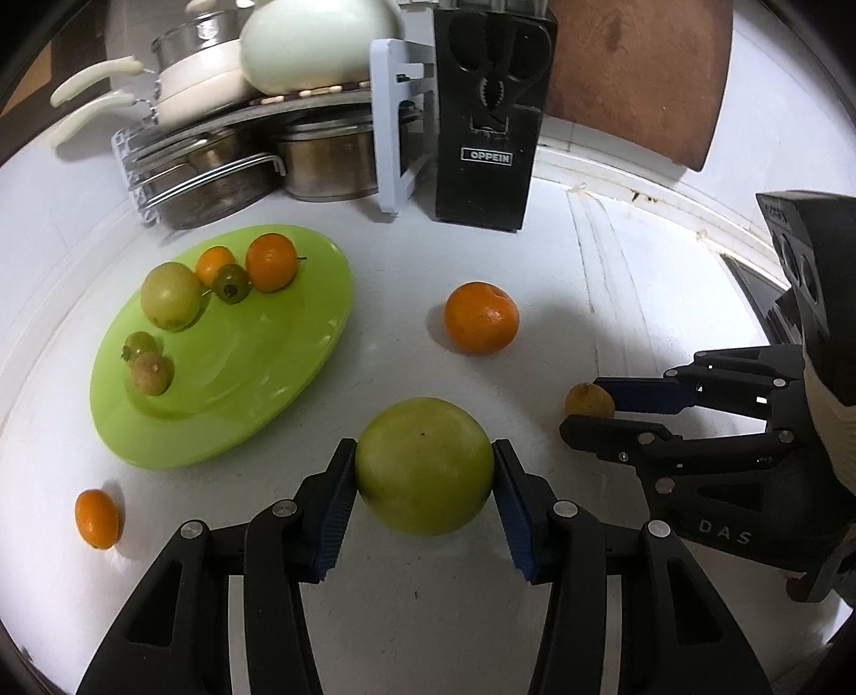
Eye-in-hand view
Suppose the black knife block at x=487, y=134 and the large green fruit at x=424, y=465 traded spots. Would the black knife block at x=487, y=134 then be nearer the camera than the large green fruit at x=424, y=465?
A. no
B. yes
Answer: B.
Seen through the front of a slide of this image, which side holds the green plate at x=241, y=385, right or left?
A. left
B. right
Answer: A.
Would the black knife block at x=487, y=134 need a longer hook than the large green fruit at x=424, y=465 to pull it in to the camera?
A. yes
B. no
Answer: A.
